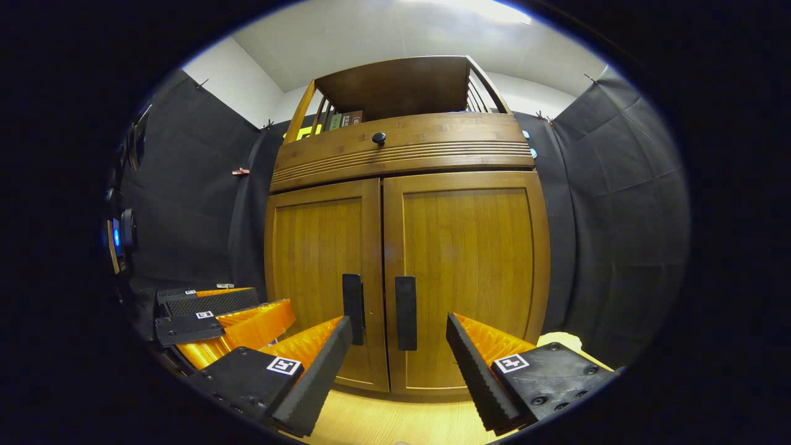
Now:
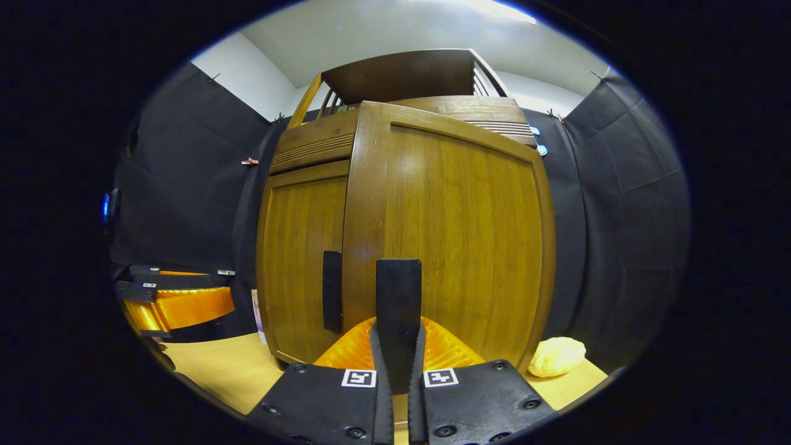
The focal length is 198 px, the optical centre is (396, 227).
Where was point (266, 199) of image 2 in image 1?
[270, 219]
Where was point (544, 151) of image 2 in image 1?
[534, 154]
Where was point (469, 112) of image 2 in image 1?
[472, 131]
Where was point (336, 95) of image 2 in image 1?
[329, 103]
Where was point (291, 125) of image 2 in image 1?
[288, 138]
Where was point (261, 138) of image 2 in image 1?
[250, 147]
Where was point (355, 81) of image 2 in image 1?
[349, 89]
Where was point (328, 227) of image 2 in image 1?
[341, 249]
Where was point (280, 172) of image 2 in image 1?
[282, 190]
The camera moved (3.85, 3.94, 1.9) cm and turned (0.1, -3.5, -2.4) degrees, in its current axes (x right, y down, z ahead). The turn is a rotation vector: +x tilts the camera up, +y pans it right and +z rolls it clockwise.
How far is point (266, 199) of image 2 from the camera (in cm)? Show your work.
Same point in image 1: (270, 219)
Lens distortion: too large to triangulate
Depth ~ 37.3 cm
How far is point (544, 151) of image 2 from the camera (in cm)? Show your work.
Same point in image 1: (534, 154)
Lens distortion: too large to triangulate
Depth ~ 76.0 cm
